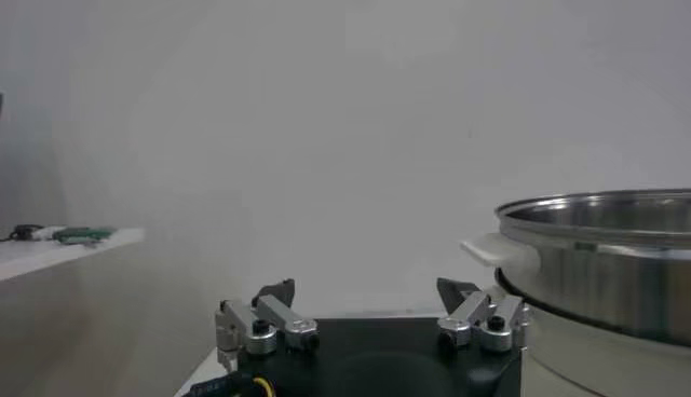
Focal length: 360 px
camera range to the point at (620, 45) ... 24 inches
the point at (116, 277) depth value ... 28 inches
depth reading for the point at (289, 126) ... 25 inches
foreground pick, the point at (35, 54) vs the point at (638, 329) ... the point at (638, 329)
